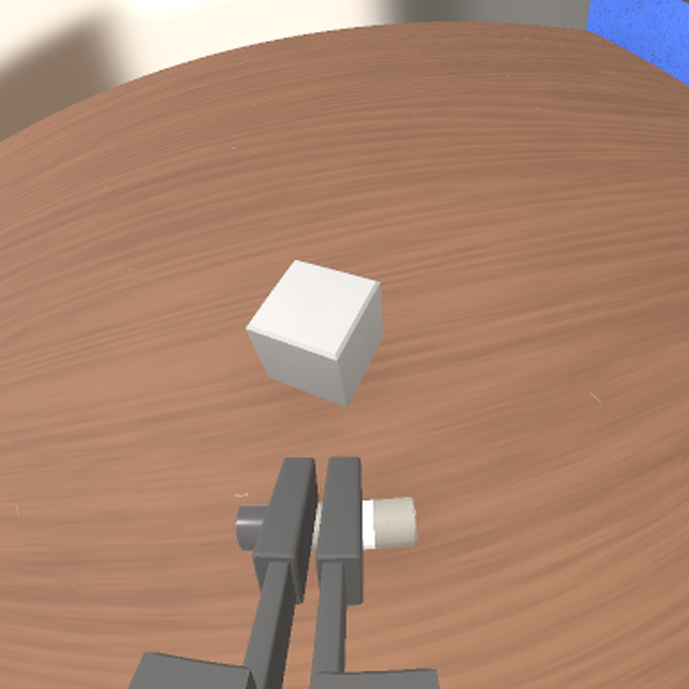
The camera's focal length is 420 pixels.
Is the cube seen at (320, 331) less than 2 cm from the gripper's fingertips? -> No
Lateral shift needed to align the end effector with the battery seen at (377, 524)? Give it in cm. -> right: 1.3
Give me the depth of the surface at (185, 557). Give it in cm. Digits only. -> 11.4
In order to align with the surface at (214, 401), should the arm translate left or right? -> left
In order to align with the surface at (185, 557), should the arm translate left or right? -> left
